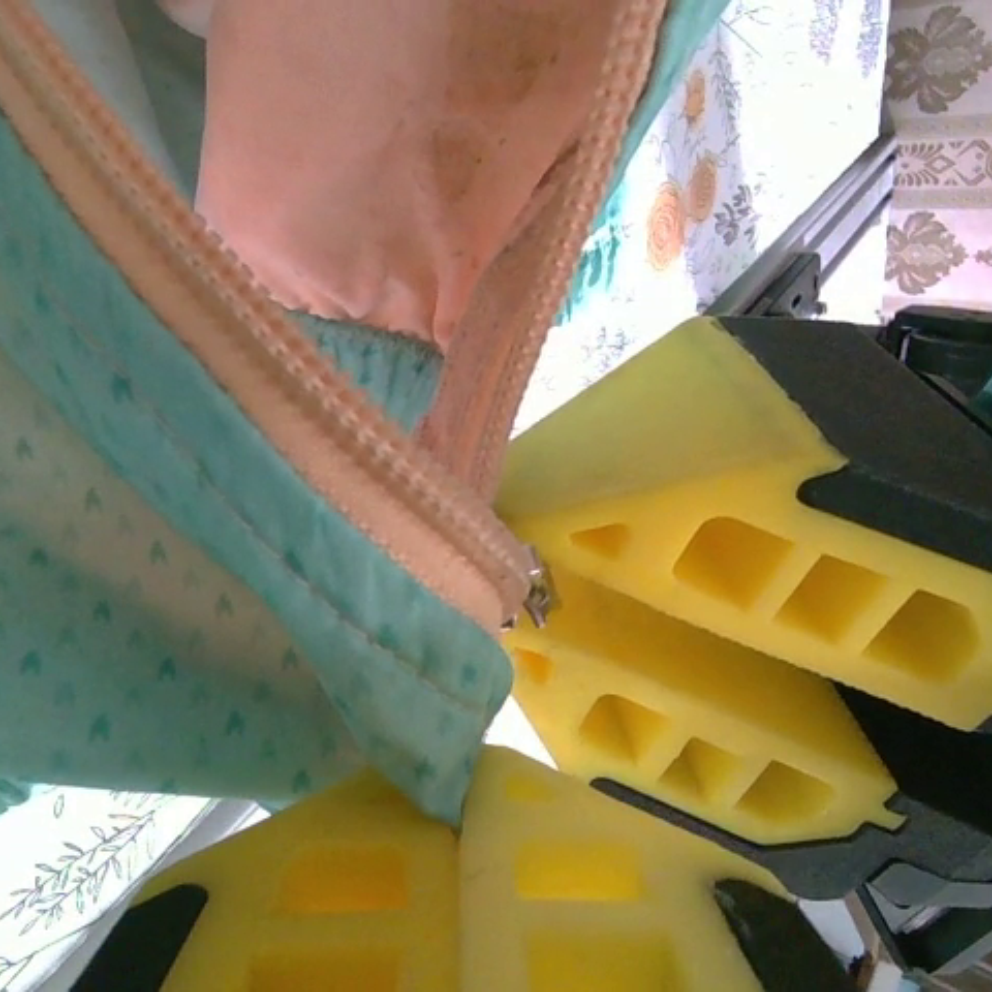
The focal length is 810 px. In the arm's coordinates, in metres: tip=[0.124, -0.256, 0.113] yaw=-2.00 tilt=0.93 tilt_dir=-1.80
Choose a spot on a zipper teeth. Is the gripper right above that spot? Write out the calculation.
Zipper teeth: pixel (401, 466)
Where the gripper would land: (42, 591)
Offset right in the picture ≈ -0.013 m, ignoring height (the point only appears right of the landing spot because of the viewpoint)
Offset up in the picture ≈ 0.043 m
Picture right, in the arm's axes = (cos(yaw), sin(yaw)) = (cos(-2.00), sin(-2.00)) = (-0.416, -0.909)
Picture up, in the arm's axes = (-sin(yaw), cos(yaw)) = (0.909, -0.416)
Move = offset right × picture right + offset up × picture up = -0.013 × (-0.416, -0.909) + 0.043 × (0.909, -0.416) = (0.044, -0.006) m
Goal = tip + move = (0.124, -0.256) + (0.044, -0.006) = (0.168, -0.262) m
Length of the move = √(0.044² + (-0.006)²) = 0.044 m
Lined up (within 0.02 m)? 0.044 ≥ 0.02, so no
